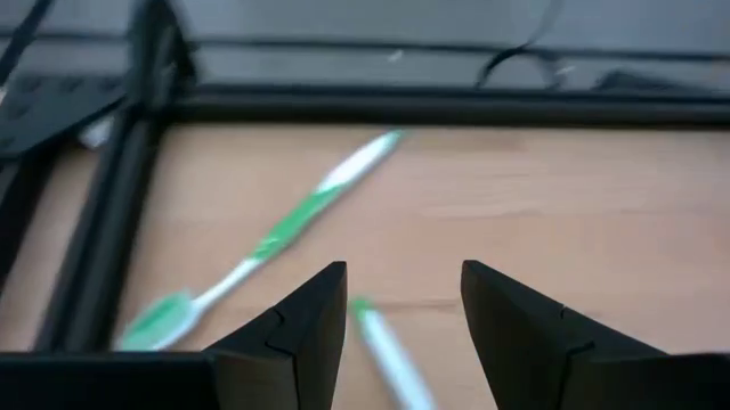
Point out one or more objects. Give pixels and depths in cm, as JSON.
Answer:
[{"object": "green-and-white toothbrush", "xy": [264, 244], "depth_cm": 19.7}, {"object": "black frame rail", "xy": [104, 227], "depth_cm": 18.2}]

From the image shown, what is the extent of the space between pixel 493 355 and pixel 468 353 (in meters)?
0.105

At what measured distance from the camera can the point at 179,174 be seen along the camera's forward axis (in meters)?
0.217

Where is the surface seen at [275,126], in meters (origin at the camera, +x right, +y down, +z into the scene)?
(-0.060, -0.053, 0.240)

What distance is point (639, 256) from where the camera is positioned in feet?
0.700

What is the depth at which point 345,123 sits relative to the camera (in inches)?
9.63

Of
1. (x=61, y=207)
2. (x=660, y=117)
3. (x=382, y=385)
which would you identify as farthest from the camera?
(x=660, y=117)

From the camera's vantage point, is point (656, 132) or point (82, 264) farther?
point (656, 132)

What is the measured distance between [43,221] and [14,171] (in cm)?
2.9

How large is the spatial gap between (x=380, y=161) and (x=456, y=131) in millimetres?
60

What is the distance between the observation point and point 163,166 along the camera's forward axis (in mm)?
218

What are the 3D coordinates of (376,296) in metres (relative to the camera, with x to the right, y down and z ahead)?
(0.005, 0.045, 0.190)

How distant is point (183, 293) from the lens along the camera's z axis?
0.182 meters

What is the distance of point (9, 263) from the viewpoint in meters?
0.173

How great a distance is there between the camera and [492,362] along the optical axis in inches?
3.35

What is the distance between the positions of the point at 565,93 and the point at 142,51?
268 millimetres

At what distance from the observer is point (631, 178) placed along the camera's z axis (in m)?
0.242

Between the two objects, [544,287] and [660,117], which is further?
[660,117]
